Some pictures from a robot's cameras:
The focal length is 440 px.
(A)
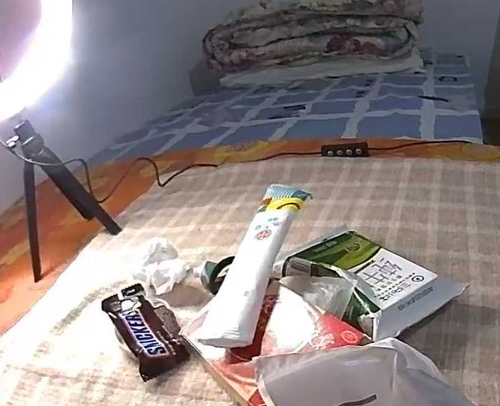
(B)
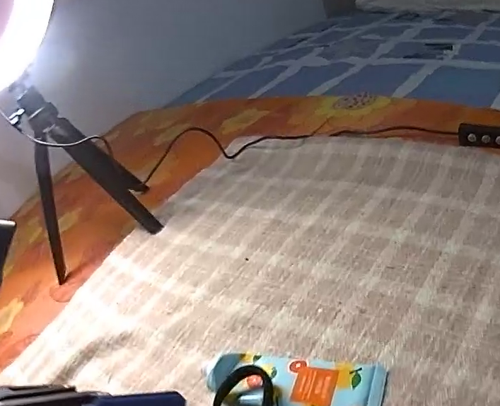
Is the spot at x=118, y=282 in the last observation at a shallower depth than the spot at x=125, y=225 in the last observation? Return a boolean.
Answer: True
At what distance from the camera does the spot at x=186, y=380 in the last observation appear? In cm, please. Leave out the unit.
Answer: 26.1
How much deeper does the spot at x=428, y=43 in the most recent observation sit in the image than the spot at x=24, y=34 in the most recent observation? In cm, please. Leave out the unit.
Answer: 43.3
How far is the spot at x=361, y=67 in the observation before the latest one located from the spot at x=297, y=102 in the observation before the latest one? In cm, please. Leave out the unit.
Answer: 37.8
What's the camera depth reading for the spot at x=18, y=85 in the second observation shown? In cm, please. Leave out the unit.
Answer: 39.3
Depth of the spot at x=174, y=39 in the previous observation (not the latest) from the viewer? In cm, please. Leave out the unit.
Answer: 154.3
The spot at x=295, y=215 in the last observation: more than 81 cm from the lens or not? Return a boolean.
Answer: False
